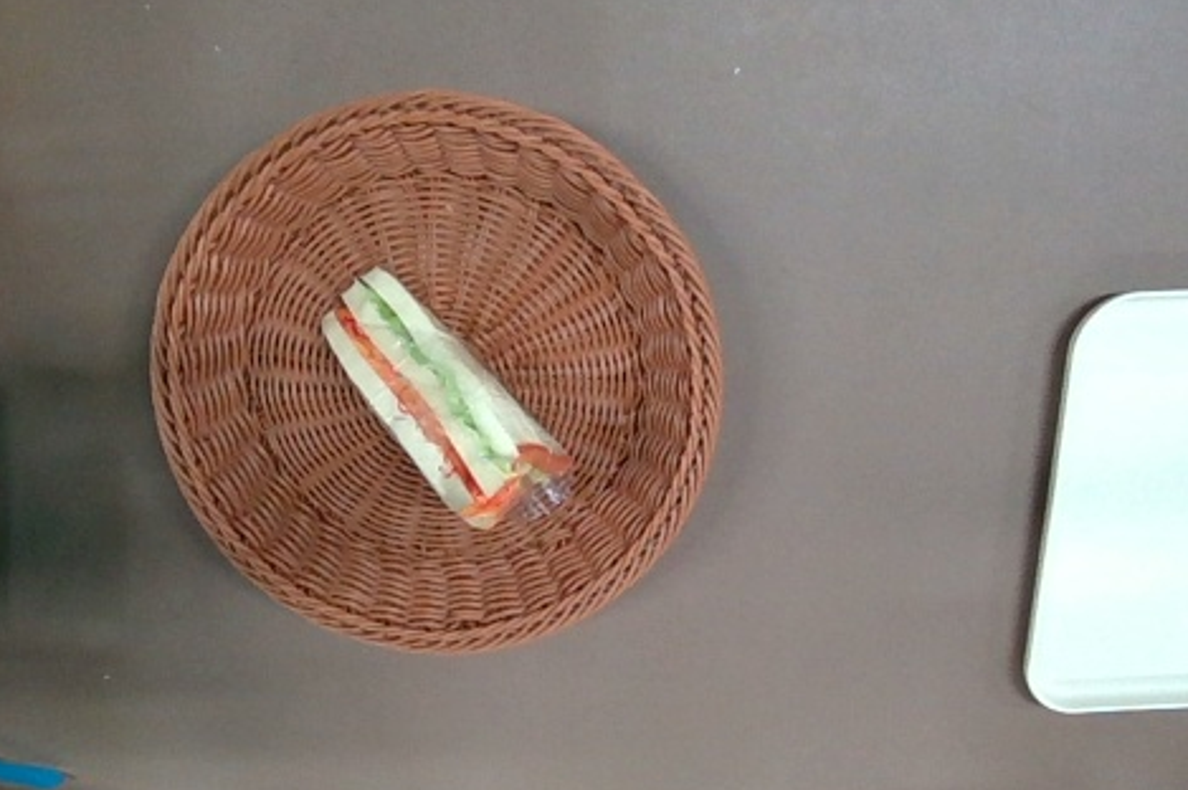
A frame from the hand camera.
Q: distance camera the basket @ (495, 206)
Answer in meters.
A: Approximately 0.513 meters.
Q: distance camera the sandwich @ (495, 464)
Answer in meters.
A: Approximately 0.445 meters.
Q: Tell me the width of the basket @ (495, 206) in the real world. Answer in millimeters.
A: About 290 millimeters, judging by the image.
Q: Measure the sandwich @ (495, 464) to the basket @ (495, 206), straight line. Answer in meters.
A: It's about 0.154 meters.
